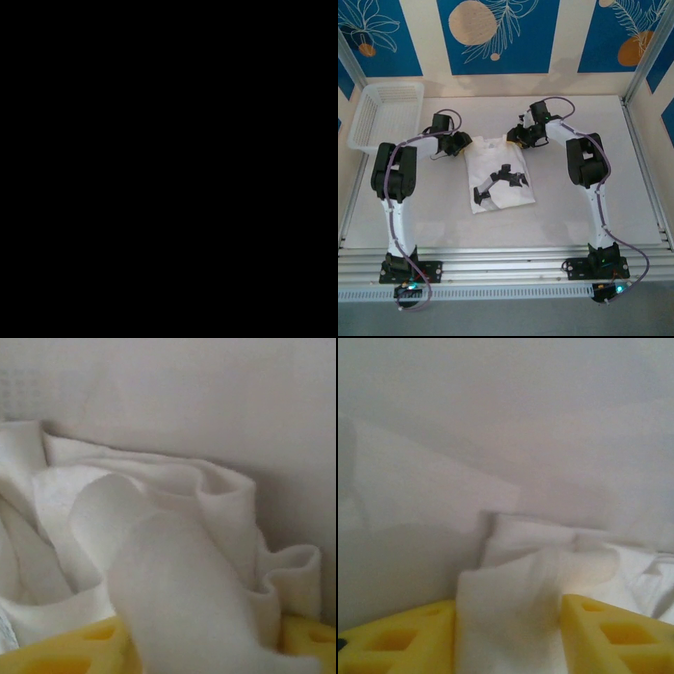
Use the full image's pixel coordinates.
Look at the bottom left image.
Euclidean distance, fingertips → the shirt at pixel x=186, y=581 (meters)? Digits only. 0.031
